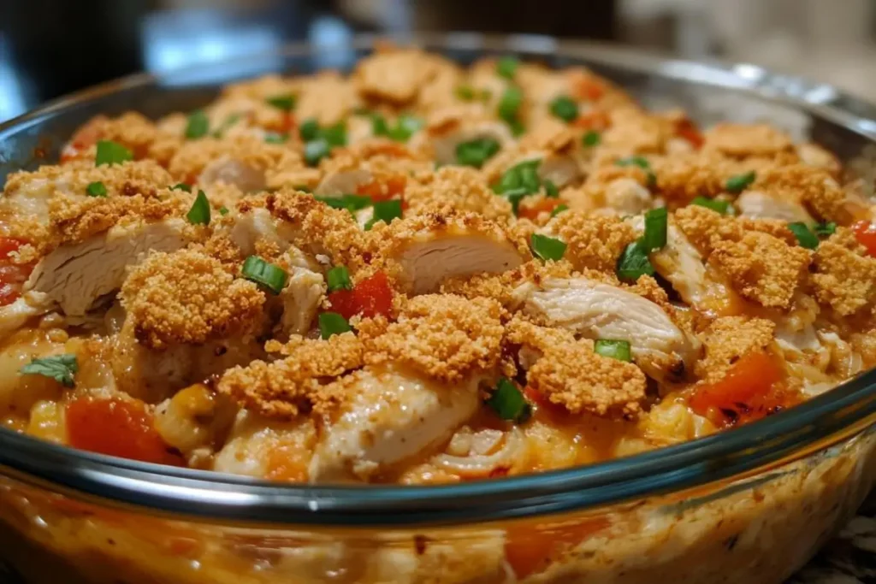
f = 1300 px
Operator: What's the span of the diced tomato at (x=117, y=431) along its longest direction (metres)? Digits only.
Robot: 0.030
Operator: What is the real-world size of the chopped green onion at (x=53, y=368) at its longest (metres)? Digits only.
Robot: 0.014
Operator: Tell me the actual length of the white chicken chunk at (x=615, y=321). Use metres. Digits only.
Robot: 0.046
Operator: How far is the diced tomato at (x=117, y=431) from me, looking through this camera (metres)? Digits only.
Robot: 0.304
